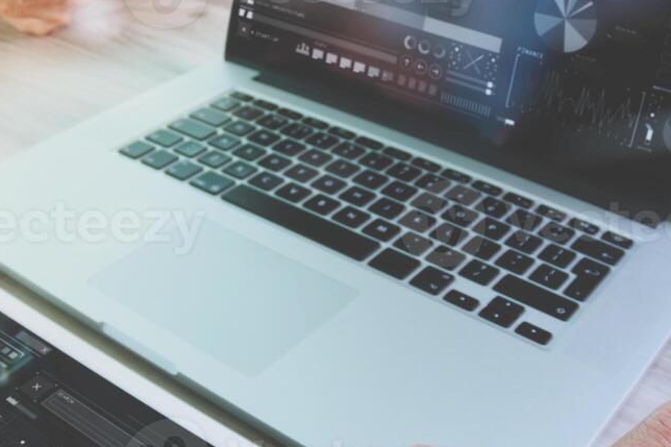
Could you tell me how long the laptop touchpad located at <224, 294> is in the real world in cm? 11.5 centimetres end to end.
